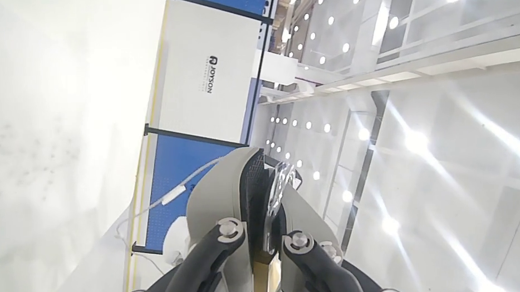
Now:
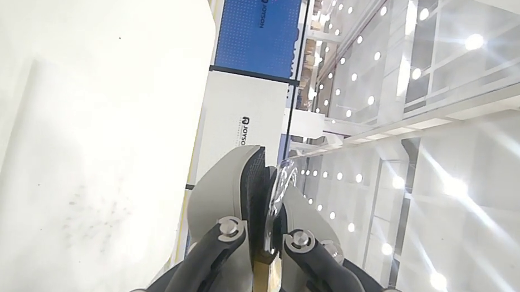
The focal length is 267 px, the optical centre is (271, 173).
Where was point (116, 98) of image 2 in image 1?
[42, 17]
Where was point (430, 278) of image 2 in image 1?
[383, 223]
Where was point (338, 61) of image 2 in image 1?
[315, 1]
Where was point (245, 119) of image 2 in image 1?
[213, 58]
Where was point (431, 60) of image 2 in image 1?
[409, 9]
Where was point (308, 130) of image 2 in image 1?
[279, 75]
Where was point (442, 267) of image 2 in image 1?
[395, 213]
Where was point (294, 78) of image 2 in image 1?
[268, 15]
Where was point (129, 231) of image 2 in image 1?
[76, 177]
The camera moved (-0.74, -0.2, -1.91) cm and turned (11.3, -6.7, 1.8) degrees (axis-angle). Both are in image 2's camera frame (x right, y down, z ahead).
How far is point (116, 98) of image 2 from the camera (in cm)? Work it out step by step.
Same point in image 1: (42, 17)
Lens distortion: too large to triangulate
Depth by eye: about 27.1 cm
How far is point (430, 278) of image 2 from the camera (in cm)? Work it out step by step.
Same point in image 1: (383, 223)
Lens distortion: small
Without the rotation = (383, 223) rotated by (-11.3, 6.7, -1.8) degrees = (433, 281)
Parallax in x = 433 - 430 = 3 px, too small to triangulate
Depth by eye: about 429.9 cm
